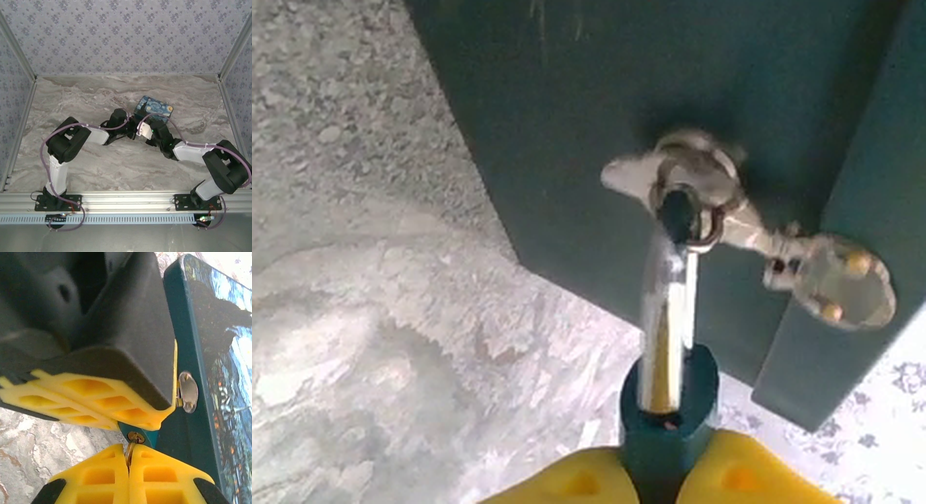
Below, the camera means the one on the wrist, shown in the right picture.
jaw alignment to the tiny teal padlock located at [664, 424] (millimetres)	right 1; up 14
